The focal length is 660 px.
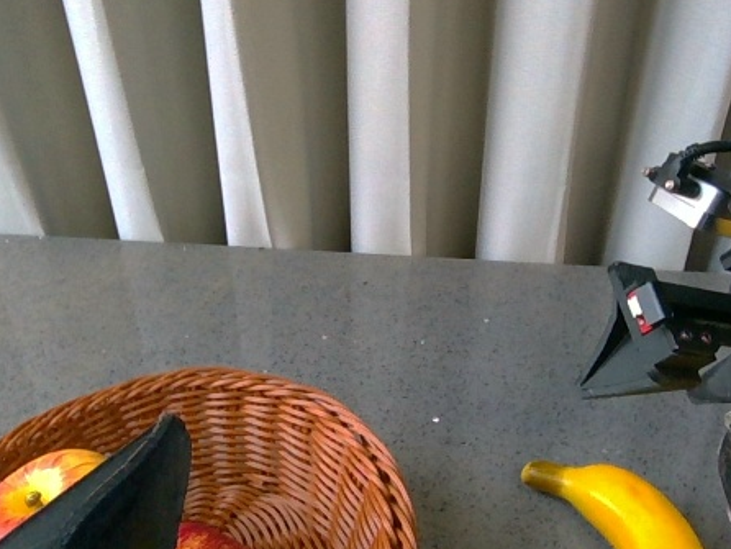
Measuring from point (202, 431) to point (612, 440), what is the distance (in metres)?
0.276

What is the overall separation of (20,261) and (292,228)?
0.283 meters

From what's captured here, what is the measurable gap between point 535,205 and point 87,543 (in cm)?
60.3

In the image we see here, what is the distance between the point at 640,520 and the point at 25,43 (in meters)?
0.674

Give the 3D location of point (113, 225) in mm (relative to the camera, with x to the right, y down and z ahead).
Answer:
(-286, -55, 756)

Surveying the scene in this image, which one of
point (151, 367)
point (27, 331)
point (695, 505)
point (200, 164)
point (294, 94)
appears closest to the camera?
point (695, 505)

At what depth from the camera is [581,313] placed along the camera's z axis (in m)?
0.583

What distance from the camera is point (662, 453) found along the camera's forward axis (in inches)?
17.08

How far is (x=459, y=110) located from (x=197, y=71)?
258 mm

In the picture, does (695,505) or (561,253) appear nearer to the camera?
(695,505)

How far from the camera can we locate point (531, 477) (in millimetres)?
398

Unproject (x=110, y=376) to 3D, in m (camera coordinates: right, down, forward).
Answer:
(-0.199, 0.080, 0.515)

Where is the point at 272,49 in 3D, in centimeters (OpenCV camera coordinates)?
(-8.2, -20.0, 59.6)

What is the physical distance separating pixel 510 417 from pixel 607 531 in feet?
0.393

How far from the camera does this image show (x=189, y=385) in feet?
1.290

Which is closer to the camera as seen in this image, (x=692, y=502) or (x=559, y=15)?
(x=692, y=502)

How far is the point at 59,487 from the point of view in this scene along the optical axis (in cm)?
30.7

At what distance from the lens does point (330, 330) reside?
1.850 ft

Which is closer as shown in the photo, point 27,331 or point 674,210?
point 674,210

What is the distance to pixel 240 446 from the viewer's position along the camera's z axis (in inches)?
15.64

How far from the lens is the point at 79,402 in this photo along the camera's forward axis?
1.260 feet

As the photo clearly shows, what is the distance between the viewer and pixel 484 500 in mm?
401

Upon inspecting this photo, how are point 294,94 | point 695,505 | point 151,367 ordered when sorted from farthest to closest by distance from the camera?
1. point 294,94
2. point 151,367
3. point 695,505
